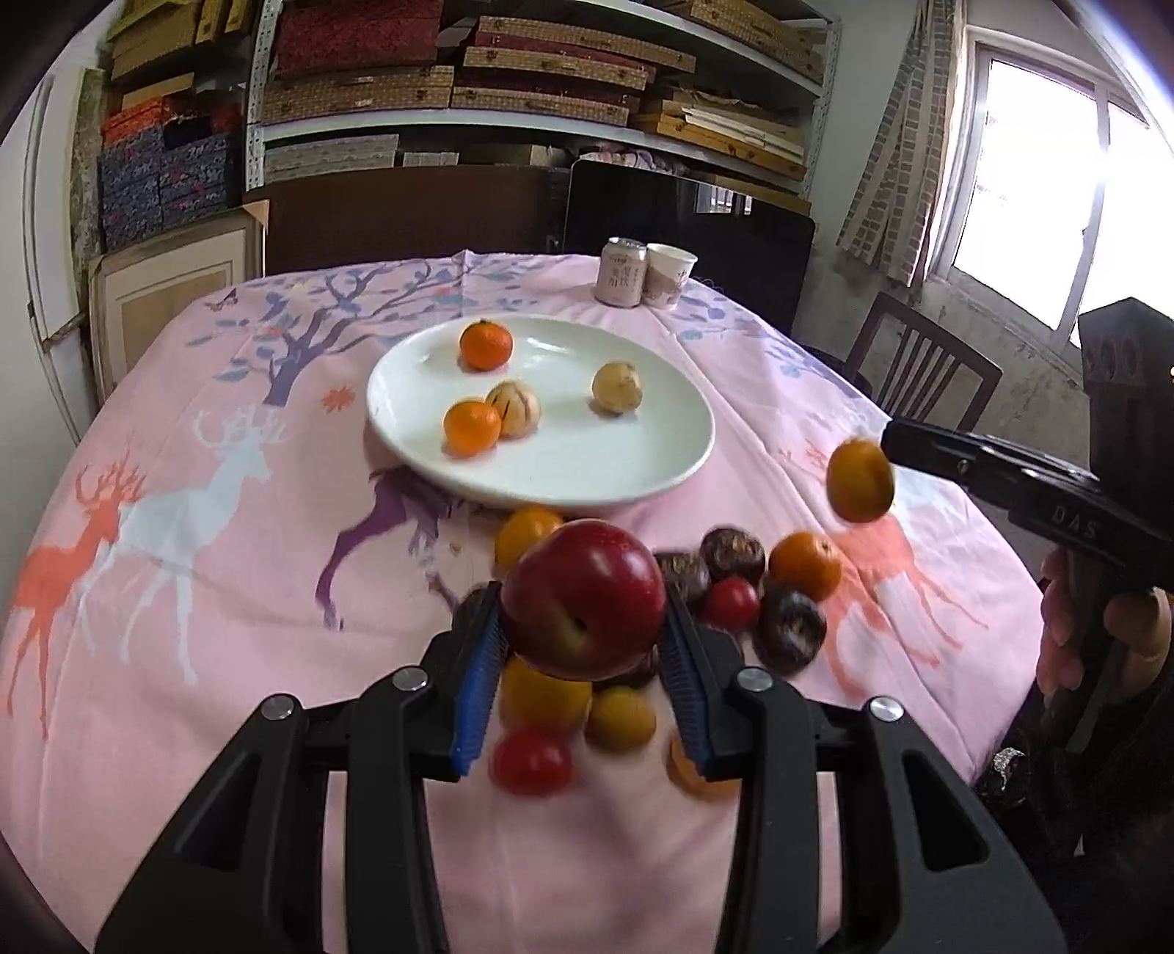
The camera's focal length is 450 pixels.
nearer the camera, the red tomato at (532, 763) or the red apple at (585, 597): The red apple
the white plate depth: 308 millimeters
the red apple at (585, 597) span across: 38 millimeters
